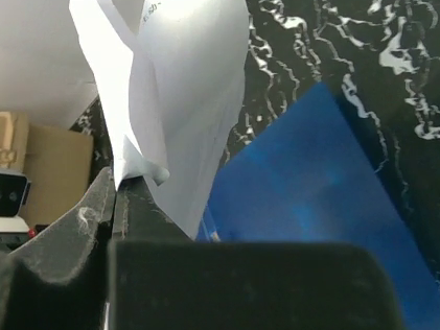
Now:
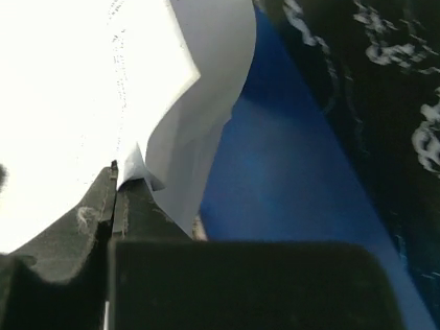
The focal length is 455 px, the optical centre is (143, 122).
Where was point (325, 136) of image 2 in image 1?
[375, 193]
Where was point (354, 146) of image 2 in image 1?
[401, 204]
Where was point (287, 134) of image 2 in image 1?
[339, 189]
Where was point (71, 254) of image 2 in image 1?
on the gripper
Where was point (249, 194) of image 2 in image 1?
[298, 239]
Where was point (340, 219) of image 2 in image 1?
[385, 265]
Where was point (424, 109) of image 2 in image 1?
out of view
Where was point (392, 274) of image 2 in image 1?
[431, 312]
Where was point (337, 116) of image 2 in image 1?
[386, 178]
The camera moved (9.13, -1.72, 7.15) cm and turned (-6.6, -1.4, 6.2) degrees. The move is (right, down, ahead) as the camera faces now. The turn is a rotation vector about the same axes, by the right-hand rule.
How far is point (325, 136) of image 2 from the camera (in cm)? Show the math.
In image 1: (375, 193)
Lens distortion: small
Without the rotation = (375, 193) rotated by (6.6, 1.4, -6.2) degrees = (391, 115)
Parallax in x = 391 − 325 = 66 px
Pixels from centre = 391 − 143 = 248 px
Depth = (focal length × move right − pixels from centre × move ahead) / parallax = (455 × 9.13 − 248 × 7.15) / 66 = (4154.15 − 1773.2) / 66 = 2380.95 / 66 = 36.1 cm
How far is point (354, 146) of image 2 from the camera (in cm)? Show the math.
In image 1: (401, 204)
Lens distortion: small
Without the rotation = (401, 204) rotated by (6.6, 1.4, -6.2) degrees = (418, 123)
Parallax in x = 418 − 354 = 64 px
Pixels from centre = 418 − 143 = 275 px
Depth = (focal length × move right − pixels from centre × move ahead) / parallax = (455 × 9.13 − 275 × 7.15) / 64 = (4154.15 − 1966.25) / 64 = 2187.9 / 64 = 34.2 cm
